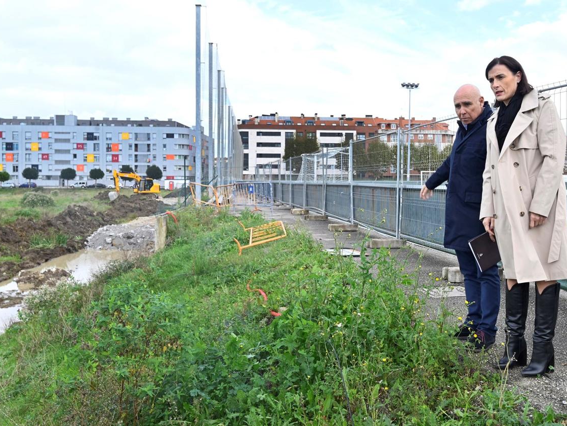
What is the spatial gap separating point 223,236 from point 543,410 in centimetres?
988

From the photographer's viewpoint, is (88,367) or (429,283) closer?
(88,367)

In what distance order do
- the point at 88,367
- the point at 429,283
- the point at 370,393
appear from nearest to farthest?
the point at 370,393 < the point at 88,367 < the point at 429,283

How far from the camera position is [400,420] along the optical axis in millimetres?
3165

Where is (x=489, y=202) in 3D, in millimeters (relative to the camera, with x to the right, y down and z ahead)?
(1352, -71, 3685)

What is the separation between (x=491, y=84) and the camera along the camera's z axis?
11.8 feet

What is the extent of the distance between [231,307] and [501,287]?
3017mm

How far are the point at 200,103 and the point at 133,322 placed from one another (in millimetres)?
18258

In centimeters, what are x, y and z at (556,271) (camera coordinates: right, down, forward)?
(164, 35, 336)

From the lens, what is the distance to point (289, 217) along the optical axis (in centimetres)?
1675

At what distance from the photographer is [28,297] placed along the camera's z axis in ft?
34.0

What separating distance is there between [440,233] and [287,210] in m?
12.9

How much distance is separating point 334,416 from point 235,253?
723 cm

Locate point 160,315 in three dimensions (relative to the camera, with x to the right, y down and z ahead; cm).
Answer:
(-104, 87, 476)

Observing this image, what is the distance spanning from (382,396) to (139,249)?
44.7 feet

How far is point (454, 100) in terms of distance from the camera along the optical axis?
4138 mm

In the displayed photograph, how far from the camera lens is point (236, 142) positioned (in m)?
58.9

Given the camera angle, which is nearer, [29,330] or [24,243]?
[29,330]

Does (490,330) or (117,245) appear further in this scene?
(117,245)

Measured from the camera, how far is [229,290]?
25.5 ft

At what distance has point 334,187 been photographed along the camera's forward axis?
45.9ft

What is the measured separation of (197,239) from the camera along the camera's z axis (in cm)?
1373

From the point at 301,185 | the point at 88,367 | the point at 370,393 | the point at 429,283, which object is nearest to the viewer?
the point at 370,393
